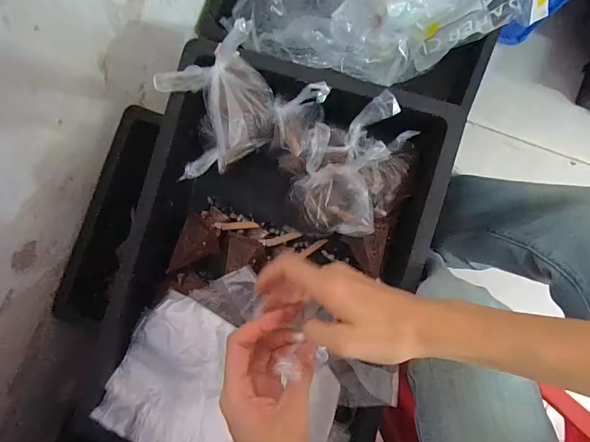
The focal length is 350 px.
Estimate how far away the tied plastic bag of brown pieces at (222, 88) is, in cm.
35.5
